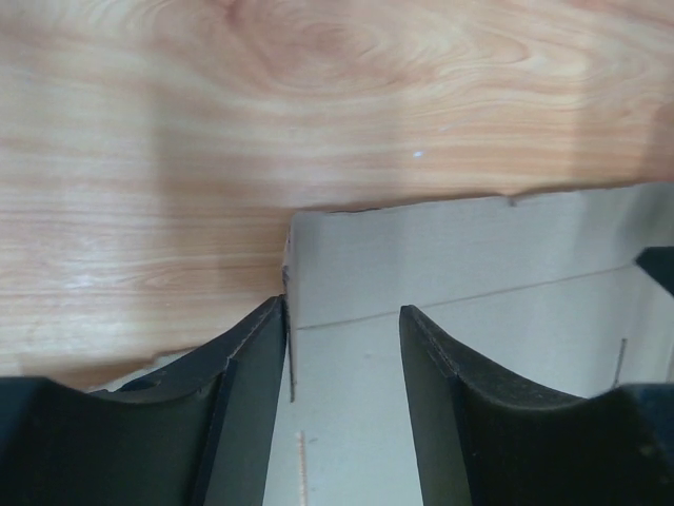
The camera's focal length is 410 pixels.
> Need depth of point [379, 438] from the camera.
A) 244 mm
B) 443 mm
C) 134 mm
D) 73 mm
A)
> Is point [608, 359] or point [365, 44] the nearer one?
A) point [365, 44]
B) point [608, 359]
A)
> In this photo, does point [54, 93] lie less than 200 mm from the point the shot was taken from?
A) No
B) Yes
B)
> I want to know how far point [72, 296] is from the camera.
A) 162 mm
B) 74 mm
A)
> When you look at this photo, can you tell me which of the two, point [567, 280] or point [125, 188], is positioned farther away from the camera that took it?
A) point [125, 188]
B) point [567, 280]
B)
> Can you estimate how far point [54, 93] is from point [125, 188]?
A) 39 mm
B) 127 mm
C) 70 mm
A)
